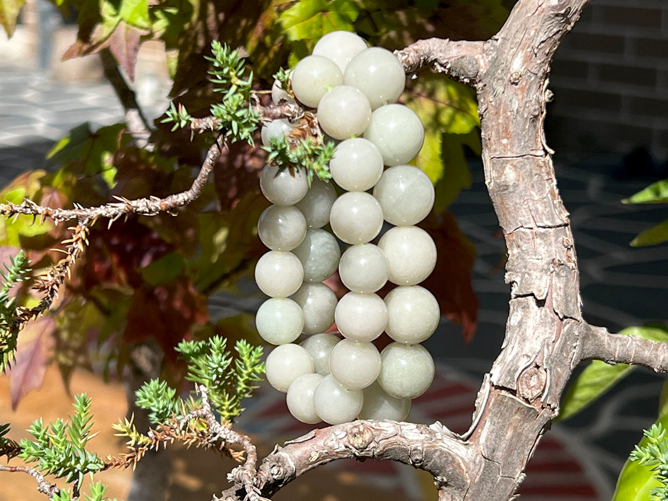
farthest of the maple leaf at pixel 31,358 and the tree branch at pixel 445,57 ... the maple leaf
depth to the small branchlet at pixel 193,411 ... 21.2 cm
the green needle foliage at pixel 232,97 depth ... 20.0 cm
